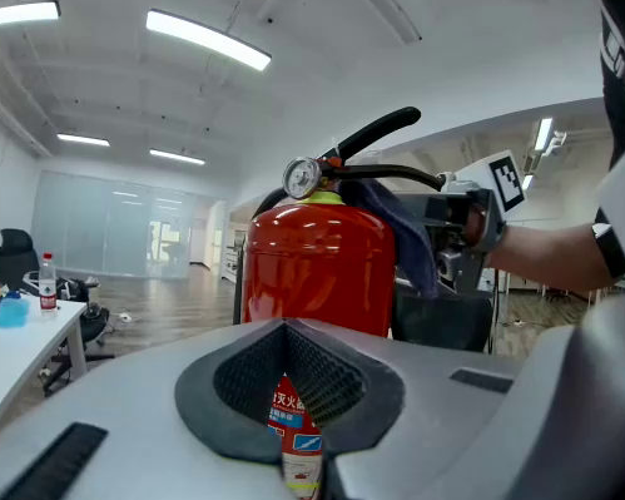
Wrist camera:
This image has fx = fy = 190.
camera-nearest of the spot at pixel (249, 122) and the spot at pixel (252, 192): the spot at pixel (249, 122)
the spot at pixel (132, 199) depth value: 3.37 m
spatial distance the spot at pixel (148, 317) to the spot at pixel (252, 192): 3.35 m
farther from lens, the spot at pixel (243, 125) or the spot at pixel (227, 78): the spot at pixel (243, 125)
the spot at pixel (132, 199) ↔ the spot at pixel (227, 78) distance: 3.79 m
